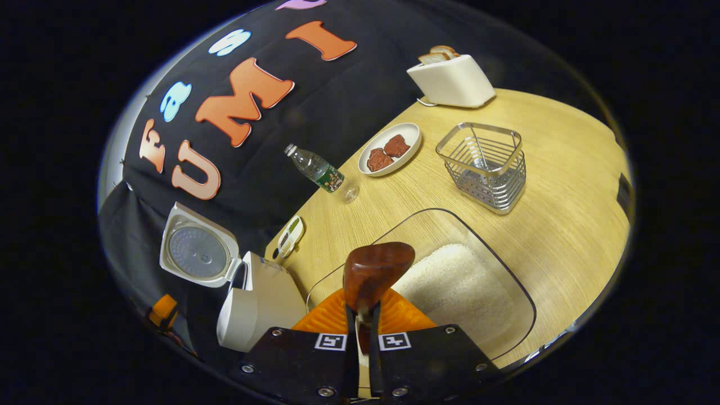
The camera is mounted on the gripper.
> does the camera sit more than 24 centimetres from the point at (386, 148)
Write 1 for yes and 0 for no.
1
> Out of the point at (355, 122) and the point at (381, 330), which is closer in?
point at (381, 330)
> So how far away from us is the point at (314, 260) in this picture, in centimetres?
45.2
